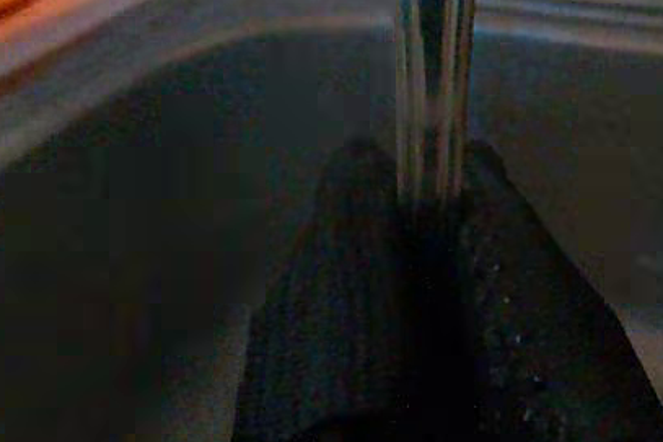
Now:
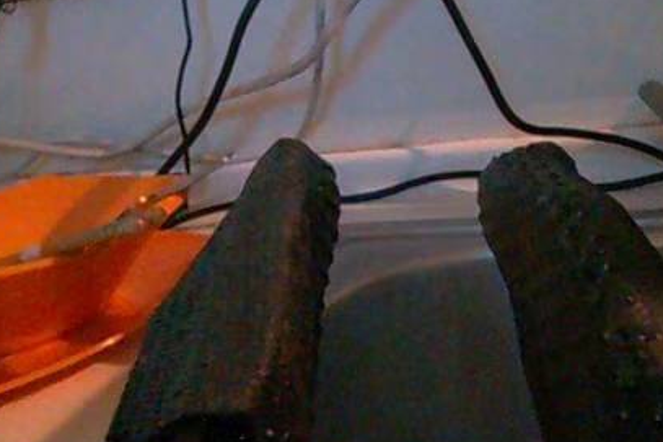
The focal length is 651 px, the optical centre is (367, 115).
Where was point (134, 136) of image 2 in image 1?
out of view
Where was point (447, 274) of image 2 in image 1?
[355, 40]
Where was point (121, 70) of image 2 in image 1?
out of view
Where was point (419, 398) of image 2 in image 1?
[298, 176]
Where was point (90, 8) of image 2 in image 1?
out of view
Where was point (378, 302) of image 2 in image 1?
[263, 59]
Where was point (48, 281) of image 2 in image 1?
out of view
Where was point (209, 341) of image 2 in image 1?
on the gripper
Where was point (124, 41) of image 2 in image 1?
out of view
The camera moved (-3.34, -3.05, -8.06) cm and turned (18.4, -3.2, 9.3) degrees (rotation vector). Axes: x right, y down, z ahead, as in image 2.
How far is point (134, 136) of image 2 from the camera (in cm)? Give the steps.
Match in image 1: out of view, so can't triangulate
Estimated depth ≈ 54.7 cm
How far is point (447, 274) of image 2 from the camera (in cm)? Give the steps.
Match in image 1: (355, 40)
Lens distortion: small
With the camera's turn undone = (355, 40) rotated by (-18.4, 3.2, -9.3) degrees = (397, 250)
Parallax in x = 397 - 447 = -50 px
Pixels from centre = 397 - 367 = 30 px
Depth = (focal length * move right - pixels from centre * move ahead) / parallax = (651 * (-3.34) - 30 * (-8.06)) / (-50) = (-2174.34 - (-241.8)) / (-50) = -1932.54 / (-50) = 38.7 cm
